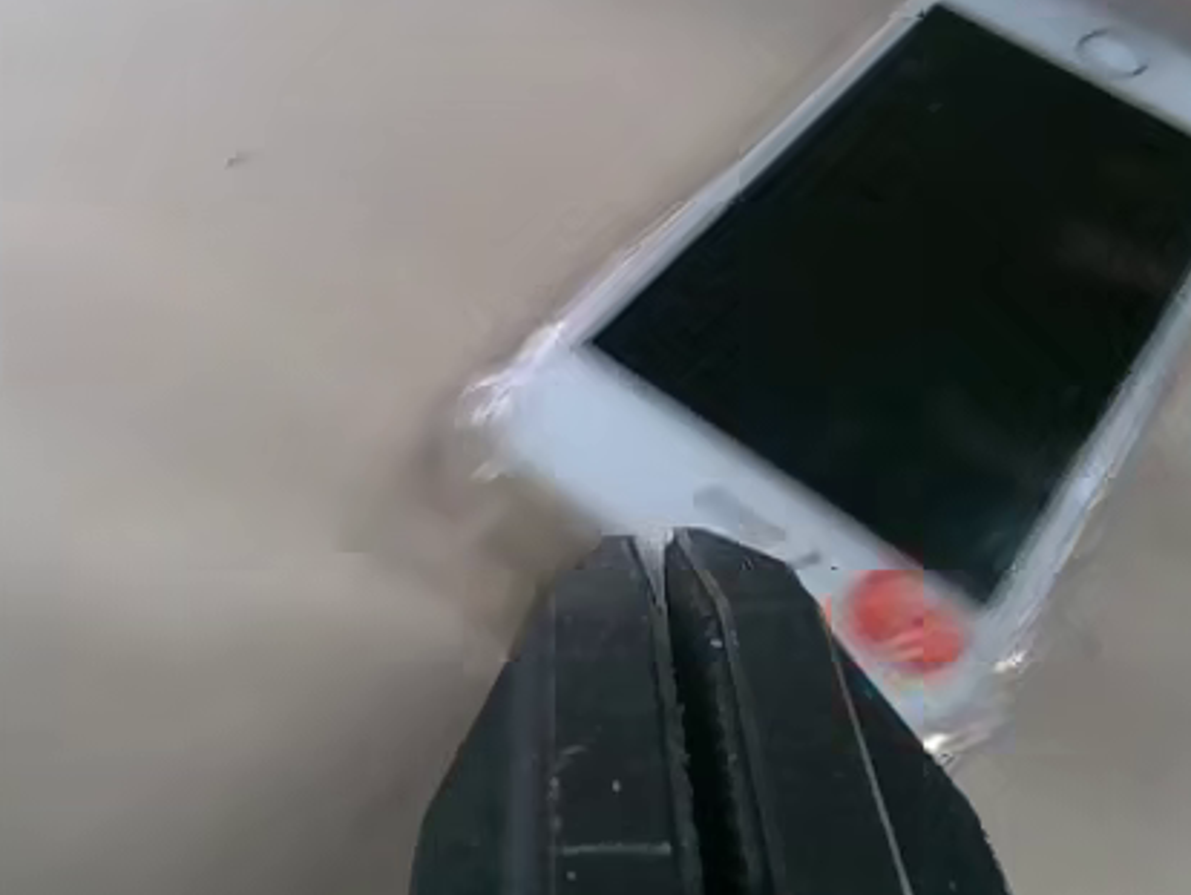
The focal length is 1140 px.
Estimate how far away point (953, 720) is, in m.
0.106
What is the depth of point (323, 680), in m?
0.099
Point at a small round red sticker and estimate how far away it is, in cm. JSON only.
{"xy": [896, 617], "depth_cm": 11.1}
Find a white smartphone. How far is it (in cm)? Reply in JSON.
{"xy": [884, 358], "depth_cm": 12.9}
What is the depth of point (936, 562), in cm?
11.5
